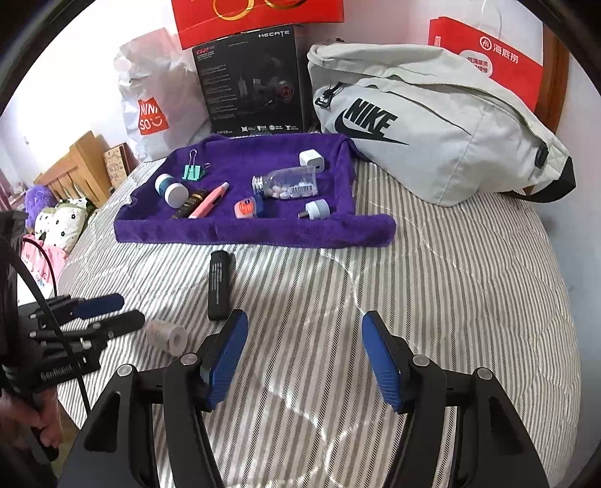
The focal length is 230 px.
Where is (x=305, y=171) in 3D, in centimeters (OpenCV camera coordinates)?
(0.0, -10.1, 26.8)

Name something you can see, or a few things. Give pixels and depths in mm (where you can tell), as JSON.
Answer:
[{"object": "small white roll", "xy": [167, 336], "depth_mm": 165}, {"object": "clear pill bottle", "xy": [287, 183]}, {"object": "grey Nike bag", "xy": [432, 128], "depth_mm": 207}, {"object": "black headset box", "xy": [252, 79], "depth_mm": 332}, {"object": "purple towel", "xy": [263, 229], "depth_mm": 227}]

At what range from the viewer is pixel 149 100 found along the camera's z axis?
291 mm

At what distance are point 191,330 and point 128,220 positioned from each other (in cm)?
19.8

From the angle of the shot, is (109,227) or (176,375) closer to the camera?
(176,375)

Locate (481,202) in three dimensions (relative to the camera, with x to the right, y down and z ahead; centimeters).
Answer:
(27.4, -8.2, 27.7)

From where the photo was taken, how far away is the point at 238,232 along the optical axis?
0.236 metres

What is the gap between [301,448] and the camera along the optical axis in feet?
0.431

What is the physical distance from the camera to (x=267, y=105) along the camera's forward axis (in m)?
0.378

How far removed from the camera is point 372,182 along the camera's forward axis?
31.1 centimetres

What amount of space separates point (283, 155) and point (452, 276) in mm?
307

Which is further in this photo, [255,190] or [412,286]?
[255,190]

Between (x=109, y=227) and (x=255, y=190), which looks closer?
(x=255, y=190)

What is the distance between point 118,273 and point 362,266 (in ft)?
1.068

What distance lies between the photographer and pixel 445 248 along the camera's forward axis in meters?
0.232

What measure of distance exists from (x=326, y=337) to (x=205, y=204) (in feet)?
0.746

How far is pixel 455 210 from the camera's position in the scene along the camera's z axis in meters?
0.272

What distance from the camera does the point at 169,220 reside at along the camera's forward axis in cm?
24.4
